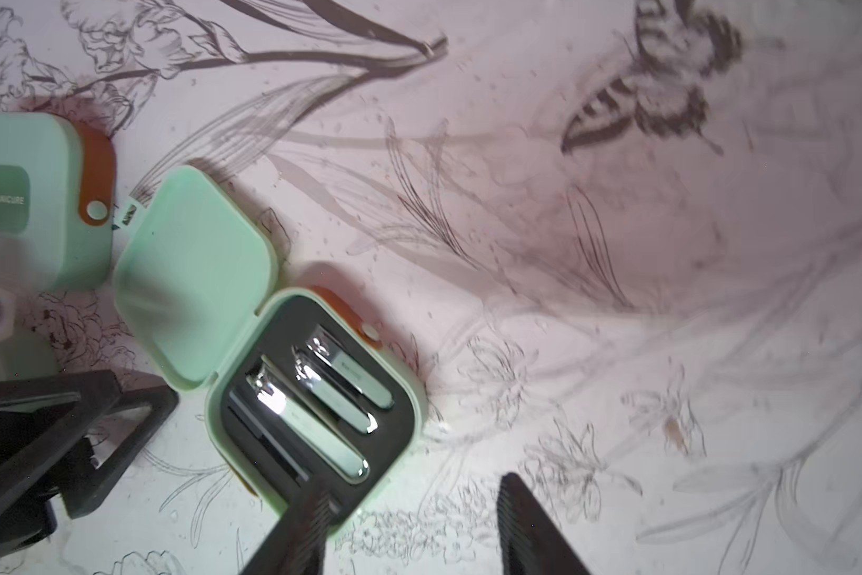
Question: What lateral correction lines the TCP up with the small clipper near (321,344)? [centimeters]
Answer: From here, 5.3 centimetres to the left.

Question: Looking at the image, does the case near (198,299) sit to the right of the end effector? Write 1 for yes and 0 for no.
Answer: 0

Question: Would the gripper still be short of the case near (198,299) after advancing 35 centimetres in the direction it points? Write 1 for yes and 0 for no.
Answer: 0

Question: Along the gripper's pointing direction, how far is the fingertip plane from the small clipper near (321,344)? [centimeters]
Answer: 10.2 centimetres in the pointing direction.

